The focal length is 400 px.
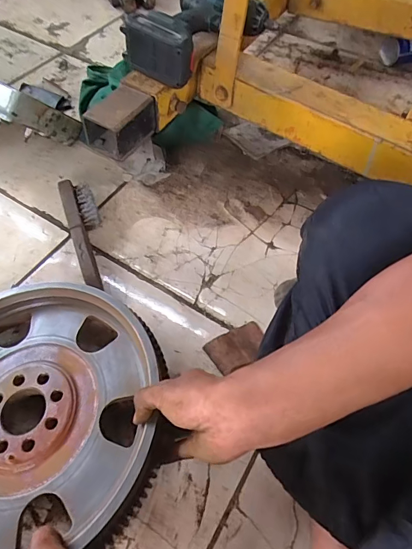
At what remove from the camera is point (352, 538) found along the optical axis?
37.5cm

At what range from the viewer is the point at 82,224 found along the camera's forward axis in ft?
2.014

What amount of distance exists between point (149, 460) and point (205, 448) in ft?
0.290

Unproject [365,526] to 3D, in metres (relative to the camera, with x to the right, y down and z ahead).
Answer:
(0.142, 0.224, 0.377)

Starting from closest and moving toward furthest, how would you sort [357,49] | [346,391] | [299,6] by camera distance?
[346,391]
[299,6]
[357,49]

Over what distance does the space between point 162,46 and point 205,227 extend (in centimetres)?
28.1

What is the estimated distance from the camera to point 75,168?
2.335 feet

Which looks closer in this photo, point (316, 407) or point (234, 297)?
point (316, 407)

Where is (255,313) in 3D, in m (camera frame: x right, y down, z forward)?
(0.072, 0.056, 0.585)

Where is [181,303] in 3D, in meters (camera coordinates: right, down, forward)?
(-0.037, 0.042, 0.587)

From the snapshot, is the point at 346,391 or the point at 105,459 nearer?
the point at 346,391

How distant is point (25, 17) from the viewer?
96.3 cm

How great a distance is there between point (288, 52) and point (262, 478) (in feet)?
3.047

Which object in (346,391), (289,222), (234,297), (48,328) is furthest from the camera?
(289,222)

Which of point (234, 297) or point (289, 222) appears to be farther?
point (289, 222)

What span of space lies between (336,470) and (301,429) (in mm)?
86

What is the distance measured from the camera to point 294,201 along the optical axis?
0.707 meters

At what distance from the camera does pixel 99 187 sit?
69.8 centimetres

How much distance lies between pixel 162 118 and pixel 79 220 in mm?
211

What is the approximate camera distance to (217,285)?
23.96 inches

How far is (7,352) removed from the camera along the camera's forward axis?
495 mm

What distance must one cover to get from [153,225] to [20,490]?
403 millimetres

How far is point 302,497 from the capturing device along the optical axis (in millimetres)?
402
